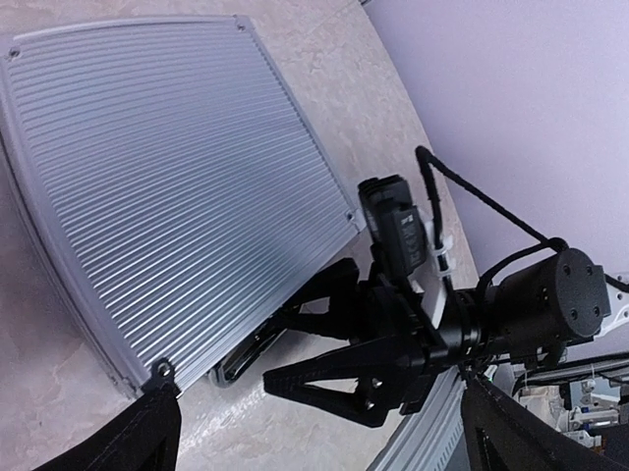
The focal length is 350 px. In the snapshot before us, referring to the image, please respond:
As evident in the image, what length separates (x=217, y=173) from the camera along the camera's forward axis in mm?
194

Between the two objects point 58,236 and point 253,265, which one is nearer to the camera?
point 58,236

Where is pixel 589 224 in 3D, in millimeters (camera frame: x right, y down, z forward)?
(557, -24, 554)

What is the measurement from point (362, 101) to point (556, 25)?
46.6 cm

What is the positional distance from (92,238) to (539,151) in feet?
2.413

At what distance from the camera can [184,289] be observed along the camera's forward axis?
0.158 m

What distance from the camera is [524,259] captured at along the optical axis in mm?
660

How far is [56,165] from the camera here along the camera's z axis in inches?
4.91

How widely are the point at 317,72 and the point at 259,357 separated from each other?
356 millimetres

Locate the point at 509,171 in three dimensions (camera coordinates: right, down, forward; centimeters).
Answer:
(40.5, -13.6, 64.0)

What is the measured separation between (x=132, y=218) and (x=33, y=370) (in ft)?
0.349

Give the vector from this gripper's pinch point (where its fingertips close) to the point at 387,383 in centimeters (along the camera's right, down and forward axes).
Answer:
(3.8, 3.0, 8.2)

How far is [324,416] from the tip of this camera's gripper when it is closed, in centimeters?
21.1

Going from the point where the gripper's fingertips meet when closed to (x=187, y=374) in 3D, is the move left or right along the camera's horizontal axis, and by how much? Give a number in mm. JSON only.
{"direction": "left", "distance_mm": 60}

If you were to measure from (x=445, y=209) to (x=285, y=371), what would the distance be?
20.55 inches

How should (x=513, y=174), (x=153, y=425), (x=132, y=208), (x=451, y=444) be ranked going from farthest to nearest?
(x=513, y=174), (x=451, y=444), (x=132, y=208), (x=153, y=425)

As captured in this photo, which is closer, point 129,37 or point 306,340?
point 129,37

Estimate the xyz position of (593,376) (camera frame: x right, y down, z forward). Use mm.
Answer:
(645, 326, 578)

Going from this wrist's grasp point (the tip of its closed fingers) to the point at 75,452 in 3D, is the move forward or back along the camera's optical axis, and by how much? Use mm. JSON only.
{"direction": "back", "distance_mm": 41}

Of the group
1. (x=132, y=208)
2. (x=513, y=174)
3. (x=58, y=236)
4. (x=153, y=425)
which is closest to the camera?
(x=153, y=425)

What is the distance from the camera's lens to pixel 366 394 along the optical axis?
0.185 m

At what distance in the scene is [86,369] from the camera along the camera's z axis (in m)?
0.159

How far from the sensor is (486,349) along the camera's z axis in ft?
0.707

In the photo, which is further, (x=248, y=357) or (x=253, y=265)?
(x=248, y=357)

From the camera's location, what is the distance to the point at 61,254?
119 millimetres

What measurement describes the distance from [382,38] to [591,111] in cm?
49.6

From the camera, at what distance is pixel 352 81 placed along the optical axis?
0.486m
